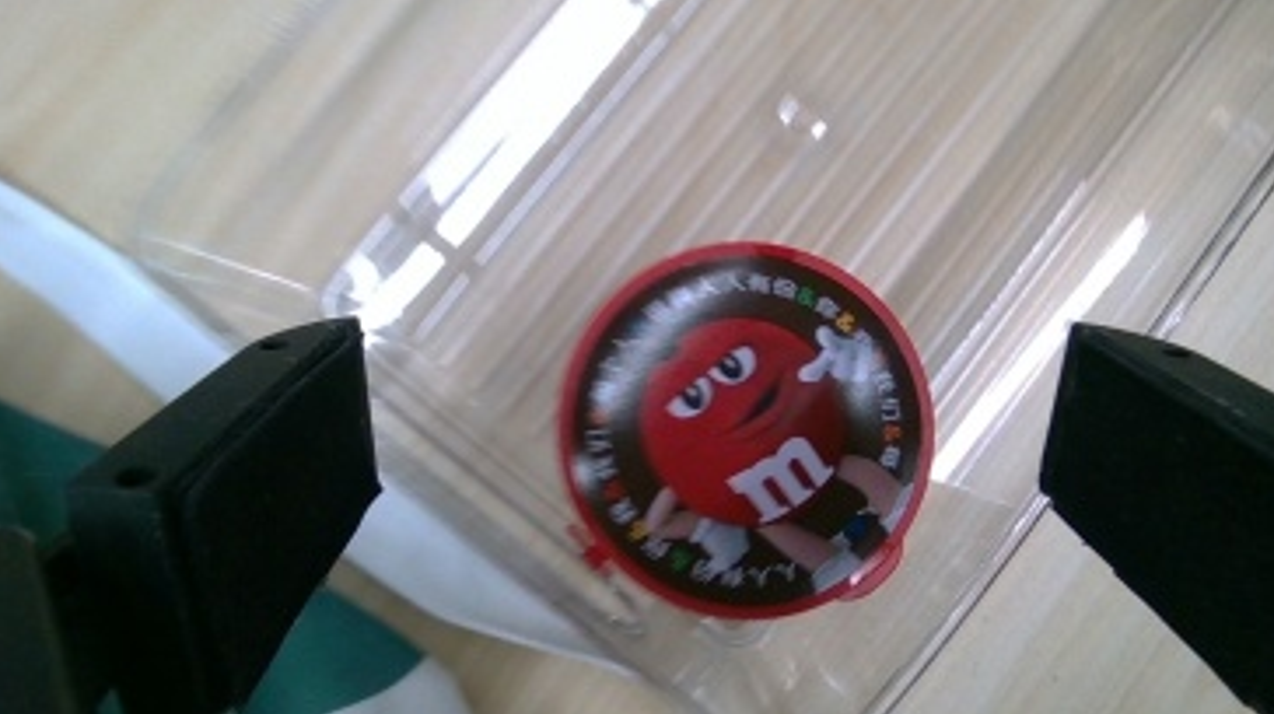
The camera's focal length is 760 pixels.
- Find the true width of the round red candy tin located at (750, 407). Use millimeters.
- Somewhere near 61mm.
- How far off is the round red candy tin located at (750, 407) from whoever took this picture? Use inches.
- 5.0in.
